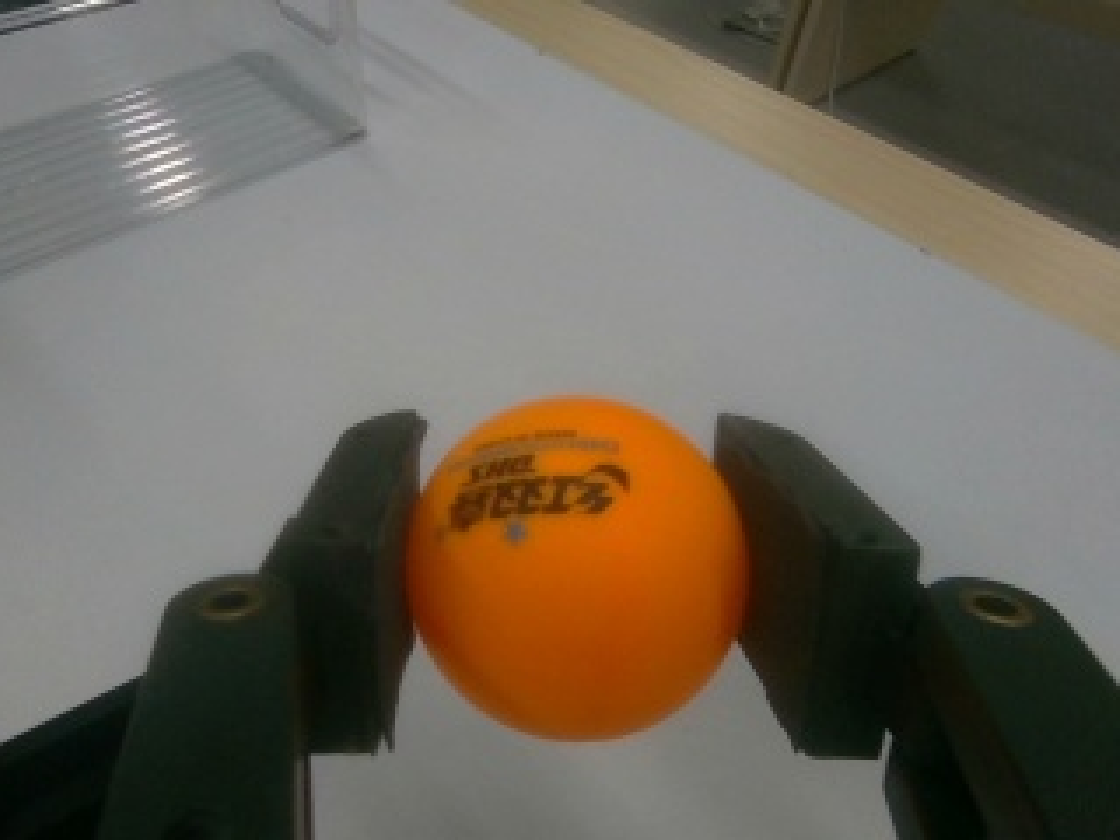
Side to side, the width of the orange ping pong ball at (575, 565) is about 4 centimetres.
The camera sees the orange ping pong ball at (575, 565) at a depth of 7 centimetres.
